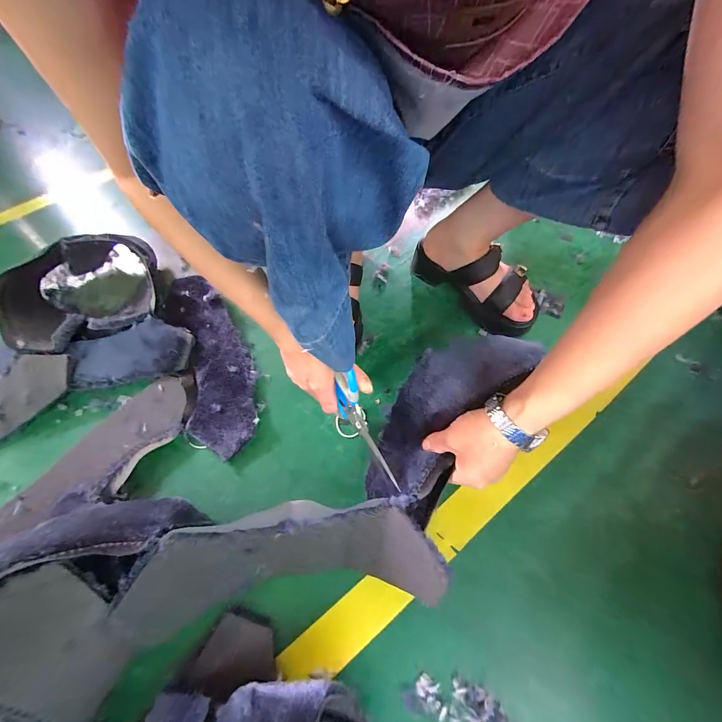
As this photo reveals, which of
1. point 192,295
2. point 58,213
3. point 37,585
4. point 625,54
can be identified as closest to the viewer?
point 625,54

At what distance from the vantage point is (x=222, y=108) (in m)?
0.14

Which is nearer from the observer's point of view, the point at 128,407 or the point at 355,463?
the point at 355,463

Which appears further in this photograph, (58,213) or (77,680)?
(58,213)

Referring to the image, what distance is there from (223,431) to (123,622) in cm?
20.5

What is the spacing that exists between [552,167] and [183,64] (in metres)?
0.32

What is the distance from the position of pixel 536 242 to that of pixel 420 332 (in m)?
0.33

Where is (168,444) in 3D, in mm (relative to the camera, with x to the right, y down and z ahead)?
(-264, 114, 438)

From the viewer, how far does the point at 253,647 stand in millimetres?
332

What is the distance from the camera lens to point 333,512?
325 millimetres

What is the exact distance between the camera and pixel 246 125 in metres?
0.14

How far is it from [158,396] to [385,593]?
401 mm

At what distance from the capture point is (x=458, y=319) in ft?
1.70

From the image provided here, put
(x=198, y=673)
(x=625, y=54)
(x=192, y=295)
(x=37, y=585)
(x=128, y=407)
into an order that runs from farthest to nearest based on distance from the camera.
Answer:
(x=192, y=295)
(x=128, y=407)
(x=198, y=673)
(x=37, y=585)
(x=625, y=54)

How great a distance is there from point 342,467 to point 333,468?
11 millimetres

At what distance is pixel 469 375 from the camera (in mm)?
356

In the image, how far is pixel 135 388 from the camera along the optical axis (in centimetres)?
47.8

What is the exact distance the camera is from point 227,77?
5.32 inches

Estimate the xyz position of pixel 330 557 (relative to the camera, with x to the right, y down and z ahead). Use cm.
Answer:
(-3.3, 21.4, 34.9)

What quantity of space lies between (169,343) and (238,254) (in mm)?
347

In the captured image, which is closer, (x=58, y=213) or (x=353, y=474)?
(x=353, y=474)

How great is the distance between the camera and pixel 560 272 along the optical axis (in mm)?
576

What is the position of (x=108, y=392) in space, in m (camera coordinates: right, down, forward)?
(-0.375, 0.047, 0.474)
